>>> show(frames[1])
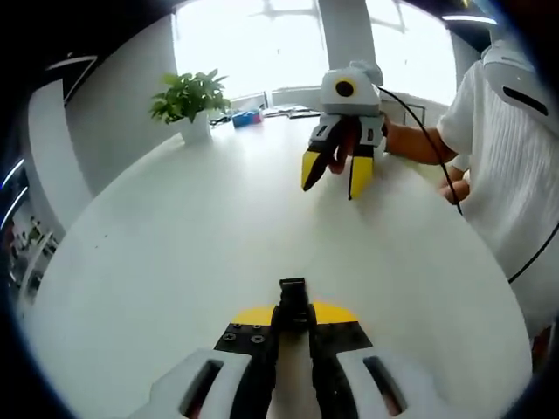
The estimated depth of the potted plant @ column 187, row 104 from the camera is 52.7 cm.
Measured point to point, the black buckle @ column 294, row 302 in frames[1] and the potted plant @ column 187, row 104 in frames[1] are 74.9 cm apart.
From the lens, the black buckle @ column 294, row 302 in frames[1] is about 12.5 cm away.
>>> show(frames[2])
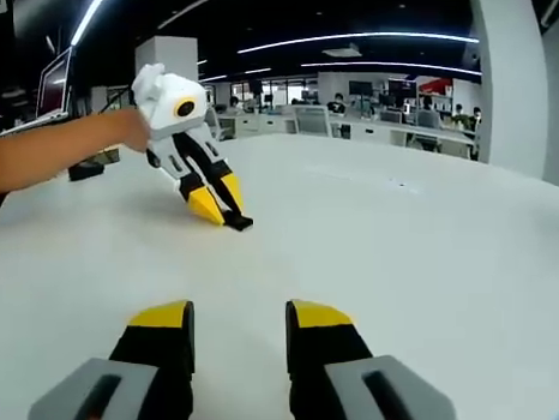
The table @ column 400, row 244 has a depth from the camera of 24.4 cm.
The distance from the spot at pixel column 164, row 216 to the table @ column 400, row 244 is 27.5 cm.
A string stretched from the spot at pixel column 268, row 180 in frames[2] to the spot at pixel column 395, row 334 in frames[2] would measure 34.2 cm.
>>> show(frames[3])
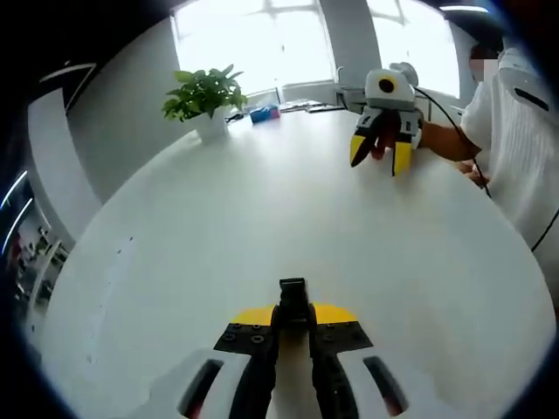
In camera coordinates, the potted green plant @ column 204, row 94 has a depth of 52.3 cm.
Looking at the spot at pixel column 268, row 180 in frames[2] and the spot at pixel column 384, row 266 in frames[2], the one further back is the spot at pixel column 268, row 180 in frames[2].
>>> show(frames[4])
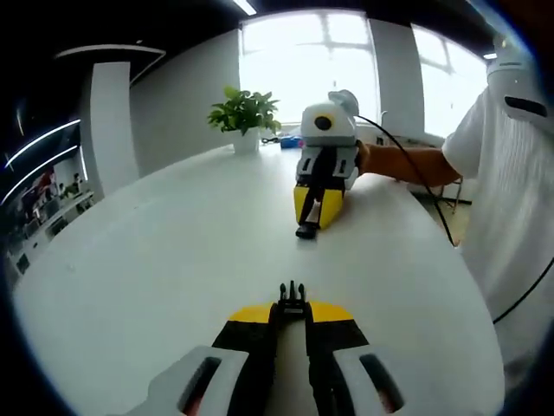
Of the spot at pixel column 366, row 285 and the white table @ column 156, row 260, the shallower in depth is the spot at pixel column 366, row 285.
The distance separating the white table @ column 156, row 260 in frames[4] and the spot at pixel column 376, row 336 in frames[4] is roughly 23.9 cm.
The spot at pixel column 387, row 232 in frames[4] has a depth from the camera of 20.0 cm.
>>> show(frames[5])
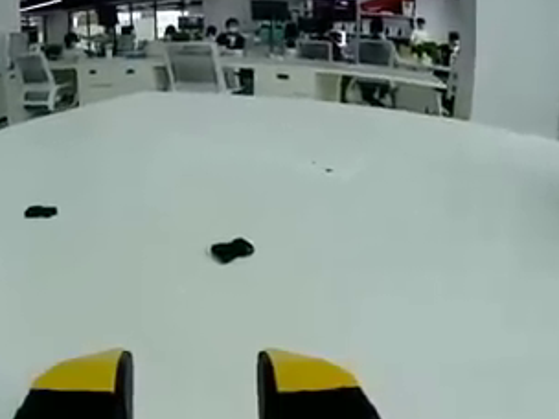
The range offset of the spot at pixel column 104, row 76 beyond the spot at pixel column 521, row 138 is 181.9 cm.
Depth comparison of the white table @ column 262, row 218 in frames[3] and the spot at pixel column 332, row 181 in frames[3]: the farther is the spot at pixel column 332, row 181 in frames[3].
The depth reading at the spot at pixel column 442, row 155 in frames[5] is 59.6 cm.
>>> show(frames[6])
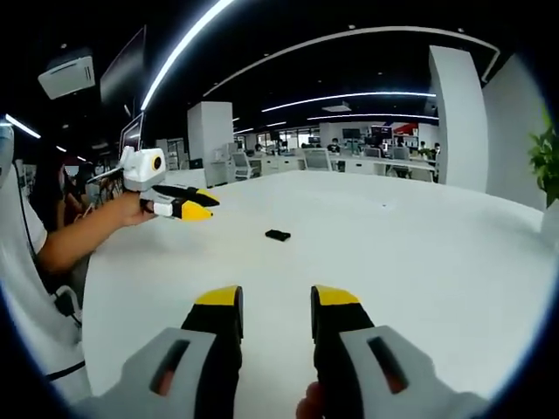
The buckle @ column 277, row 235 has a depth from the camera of 30.8 cm.
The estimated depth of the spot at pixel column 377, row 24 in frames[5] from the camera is 380.7 cm.
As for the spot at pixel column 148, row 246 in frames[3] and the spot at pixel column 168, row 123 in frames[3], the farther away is the spot at pixel column 168, row 123 in frames[3].
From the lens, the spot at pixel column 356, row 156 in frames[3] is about 21.7 cm away.
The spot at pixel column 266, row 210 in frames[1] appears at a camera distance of 23.0 cm.
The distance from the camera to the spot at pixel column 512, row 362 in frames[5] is 19.8 cm.
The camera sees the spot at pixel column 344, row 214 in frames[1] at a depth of 20.5 cm.
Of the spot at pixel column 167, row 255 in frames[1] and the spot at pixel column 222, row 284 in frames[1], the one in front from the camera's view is the spot at pixel column 222, row 284 in frames[1].
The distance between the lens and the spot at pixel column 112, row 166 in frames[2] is 57.9 cm.
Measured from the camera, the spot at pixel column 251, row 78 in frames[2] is 497.8 cm away.
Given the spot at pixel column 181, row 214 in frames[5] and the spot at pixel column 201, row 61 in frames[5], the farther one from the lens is the spot at pixel column 201, row 61 in frames[5].
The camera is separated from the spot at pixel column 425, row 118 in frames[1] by 173.6 cm.
